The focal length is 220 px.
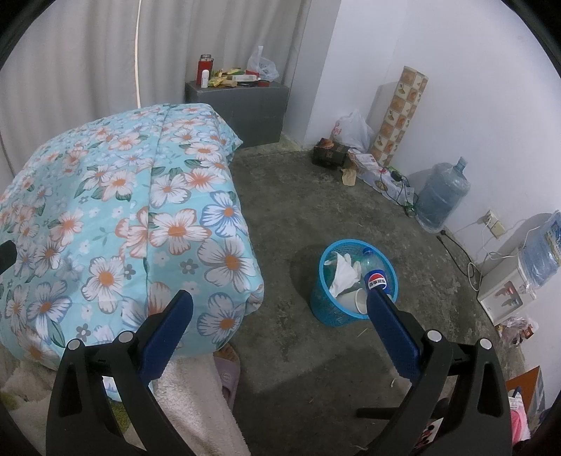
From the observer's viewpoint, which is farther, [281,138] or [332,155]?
[281,138]

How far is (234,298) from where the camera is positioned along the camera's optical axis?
20.2 centimetres

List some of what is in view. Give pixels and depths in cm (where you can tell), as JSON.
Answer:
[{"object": "round blue mesh plastic bin", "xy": [328, 309]}, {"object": "Pepsi bottle", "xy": [376, 281], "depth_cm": 49.2}, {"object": "concrete floor", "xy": [316, 196], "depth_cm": 108.3}]

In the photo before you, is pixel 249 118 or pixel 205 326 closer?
pixel 205 326

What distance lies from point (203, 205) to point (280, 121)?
1212 millimetres

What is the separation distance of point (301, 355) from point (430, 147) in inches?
54.19

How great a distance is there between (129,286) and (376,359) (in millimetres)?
767

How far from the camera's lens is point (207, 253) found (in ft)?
0.71

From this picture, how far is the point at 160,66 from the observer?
30.36 inches

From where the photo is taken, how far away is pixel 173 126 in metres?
0.39

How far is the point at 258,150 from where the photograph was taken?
1291 millimetres

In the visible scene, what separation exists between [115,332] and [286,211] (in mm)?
882

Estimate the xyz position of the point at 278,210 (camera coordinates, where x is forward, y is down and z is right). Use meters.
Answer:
(0.979, -0.100, 0.000)

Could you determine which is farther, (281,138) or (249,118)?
(281,138)

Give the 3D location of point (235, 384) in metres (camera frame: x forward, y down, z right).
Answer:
(0.485, 0.427, -0.119)

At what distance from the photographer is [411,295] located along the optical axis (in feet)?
2.56

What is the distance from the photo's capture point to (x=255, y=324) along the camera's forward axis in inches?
25.30

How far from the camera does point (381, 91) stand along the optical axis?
1220 mm
